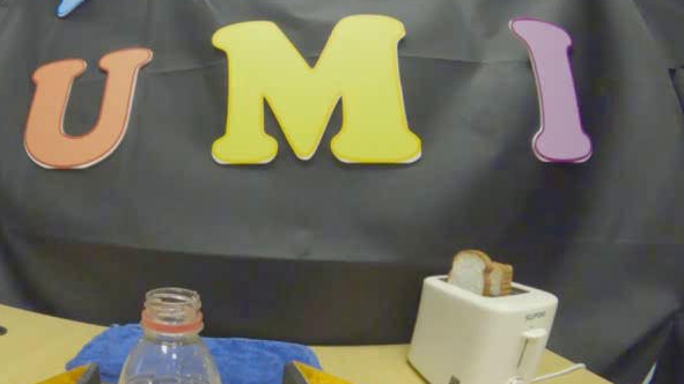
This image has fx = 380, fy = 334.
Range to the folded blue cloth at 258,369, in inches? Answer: 17.4 inches
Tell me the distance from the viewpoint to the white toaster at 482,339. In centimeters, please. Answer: 39.4 centimeters
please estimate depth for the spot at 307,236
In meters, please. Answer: 0.612 meters
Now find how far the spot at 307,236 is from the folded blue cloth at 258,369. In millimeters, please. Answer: 256 millimeters
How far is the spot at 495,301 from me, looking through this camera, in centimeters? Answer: 41.8 centimeters
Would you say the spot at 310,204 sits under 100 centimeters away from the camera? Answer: yes
